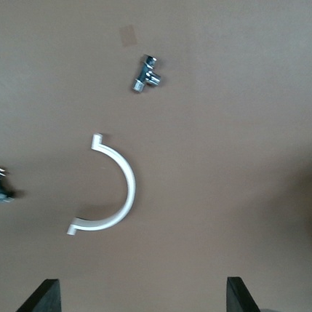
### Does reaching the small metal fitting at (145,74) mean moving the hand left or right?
left

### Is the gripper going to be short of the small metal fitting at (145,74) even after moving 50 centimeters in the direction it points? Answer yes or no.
no

